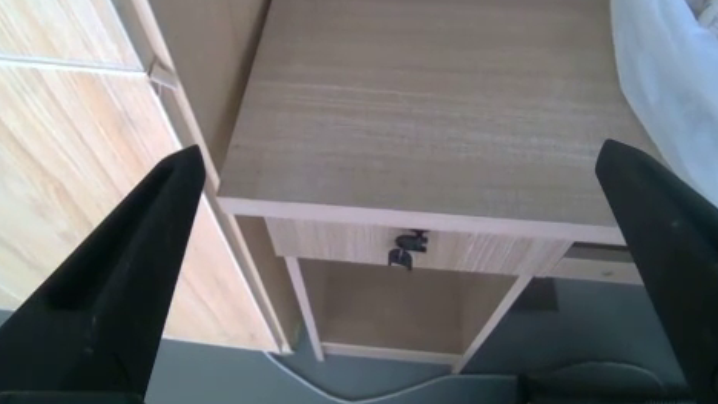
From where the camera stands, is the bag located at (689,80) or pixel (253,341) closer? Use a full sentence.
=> Between pixel (253,341) and the bag located at (689,80), the nearer to the camera turns out to be the bag located at (689,80).
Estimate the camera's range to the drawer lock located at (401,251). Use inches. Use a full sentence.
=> The distance from the camera to the drawer lock located at (401,251) is 18.4 inches.
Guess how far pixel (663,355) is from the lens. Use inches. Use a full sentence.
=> The distance between the camera and pixel (663,355) comes out to 42.4 inches.
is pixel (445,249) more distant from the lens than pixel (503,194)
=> Yes
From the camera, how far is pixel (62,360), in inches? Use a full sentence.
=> The distance from the camera to pixel (62,360) is 2.9 inches.
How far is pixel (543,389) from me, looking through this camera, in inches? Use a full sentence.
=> Pixel (543,389) appears at a camera distance of 40.9 inches.
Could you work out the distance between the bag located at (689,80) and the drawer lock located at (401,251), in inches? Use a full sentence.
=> The bag located at (689,80) and the drawer lock located at (401,251) sit about 10.6 inches from each other.
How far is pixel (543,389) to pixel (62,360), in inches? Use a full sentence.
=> The straight-line distance between pixel (543,389) and pixel (62,360) is 43.7 inches.
